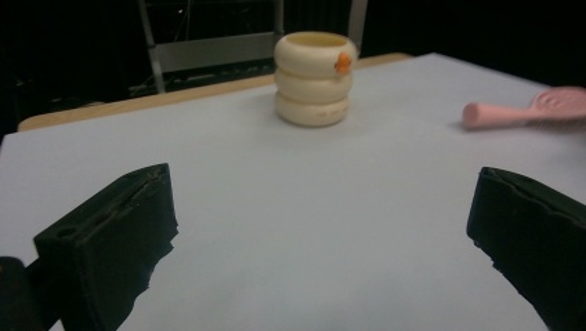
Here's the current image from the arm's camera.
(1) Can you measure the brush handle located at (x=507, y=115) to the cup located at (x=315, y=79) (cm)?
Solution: Looks like 26 cm.
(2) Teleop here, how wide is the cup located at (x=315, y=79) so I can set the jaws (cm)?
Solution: Probably around 10 cm.
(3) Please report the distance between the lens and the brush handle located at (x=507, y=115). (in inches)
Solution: Estimated at 15 in.
